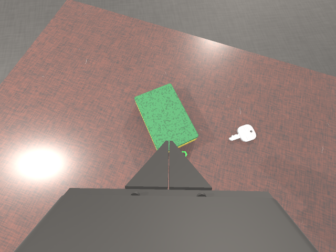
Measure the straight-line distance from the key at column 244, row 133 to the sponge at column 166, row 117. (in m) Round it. 0.13
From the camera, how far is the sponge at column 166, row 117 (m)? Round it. 0.24
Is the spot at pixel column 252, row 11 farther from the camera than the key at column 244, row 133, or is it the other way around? spot at pixel column 252, row 11
